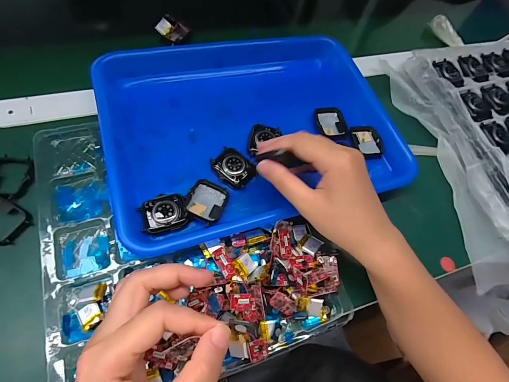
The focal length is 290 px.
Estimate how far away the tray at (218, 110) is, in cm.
34.1
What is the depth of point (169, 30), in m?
0.41
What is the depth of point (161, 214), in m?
0.28
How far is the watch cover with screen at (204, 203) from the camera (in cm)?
29.3
